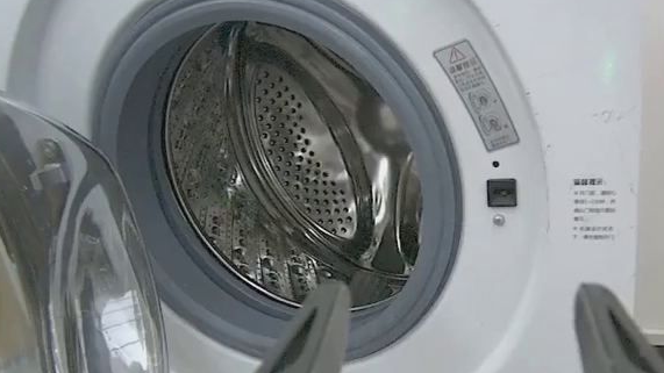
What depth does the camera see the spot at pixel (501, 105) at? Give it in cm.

I'd estimate 40.0 centimeters.

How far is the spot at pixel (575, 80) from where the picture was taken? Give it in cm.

The spot at pixel (575, 80) sits about 35.8 centimeters away.

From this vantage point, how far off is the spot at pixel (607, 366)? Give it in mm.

About 78 millimeters from the camera.

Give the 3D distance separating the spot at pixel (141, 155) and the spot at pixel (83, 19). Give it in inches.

Straight line: 4.8 inches.

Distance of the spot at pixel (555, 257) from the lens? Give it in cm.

Maybe 39.4 centimeters.

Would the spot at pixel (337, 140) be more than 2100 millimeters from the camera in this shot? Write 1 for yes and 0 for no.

0

